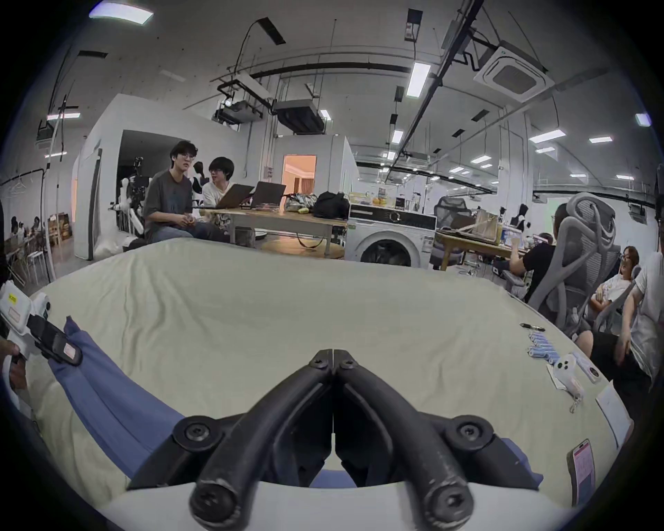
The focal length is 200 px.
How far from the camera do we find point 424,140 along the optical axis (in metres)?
6.55

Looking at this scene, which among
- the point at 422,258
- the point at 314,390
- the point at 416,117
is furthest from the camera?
the point at 416,117

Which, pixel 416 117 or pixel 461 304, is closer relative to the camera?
pixel 461 304

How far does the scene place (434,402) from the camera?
0.740ft

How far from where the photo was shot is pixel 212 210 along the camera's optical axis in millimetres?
1075

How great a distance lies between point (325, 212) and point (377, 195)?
0.53 meters

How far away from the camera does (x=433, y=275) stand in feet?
2.85

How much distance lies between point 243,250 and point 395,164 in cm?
793.4

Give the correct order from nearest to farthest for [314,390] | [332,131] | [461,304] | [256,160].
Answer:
[314,390], [461,304], [256,160], [332,131]

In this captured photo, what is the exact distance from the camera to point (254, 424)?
0.05 meters

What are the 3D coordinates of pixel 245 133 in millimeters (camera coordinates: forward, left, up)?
(4925, 2743, 4200)

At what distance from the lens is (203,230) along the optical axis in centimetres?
140.7

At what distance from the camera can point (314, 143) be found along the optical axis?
17.934ft

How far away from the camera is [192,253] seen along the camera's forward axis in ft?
2.54

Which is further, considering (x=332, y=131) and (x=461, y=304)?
(x=332, y=131)

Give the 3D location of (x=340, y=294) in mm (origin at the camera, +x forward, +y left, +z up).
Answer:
(577, -26, -85)

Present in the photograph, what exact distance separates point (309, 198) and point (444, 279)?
110.4 centimetres

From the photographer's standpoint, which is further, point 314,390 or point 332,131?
point 332,131

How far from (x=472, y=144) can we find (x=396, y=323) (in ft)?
28.99

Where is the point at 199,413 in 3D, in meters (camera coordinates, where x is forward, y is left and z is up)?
(0.168, 0.172, -0.192)

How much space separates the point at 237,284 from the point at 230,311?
0.510ft

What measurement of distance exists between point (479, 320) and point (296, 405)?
60.6cm

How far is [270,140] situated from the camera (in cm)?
532.1
